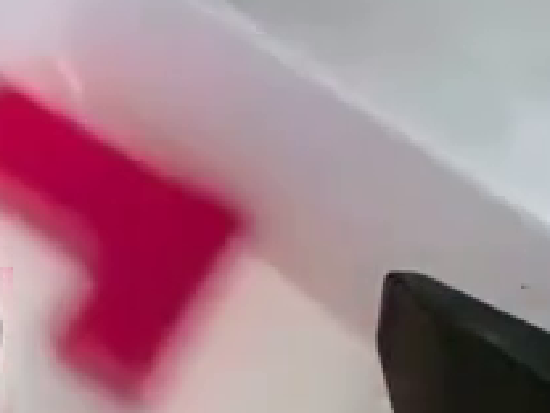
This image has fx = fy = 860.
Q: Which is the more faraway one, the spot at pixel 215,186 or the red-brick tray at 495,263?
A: spot at pixel 215,186
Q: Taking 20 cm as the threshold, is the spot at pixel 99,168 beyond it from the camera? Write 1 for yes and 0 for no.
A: 1
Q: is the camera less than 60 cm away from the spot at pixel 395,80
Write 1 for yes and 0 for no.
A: 1
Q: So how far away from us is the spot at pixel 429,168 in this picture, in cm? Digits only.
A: 24.2
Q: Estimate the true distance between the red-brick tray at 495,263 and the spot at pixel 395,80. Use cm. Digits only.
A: 14.1
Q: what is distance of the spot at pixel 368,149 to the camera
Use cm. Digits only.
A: 24.8
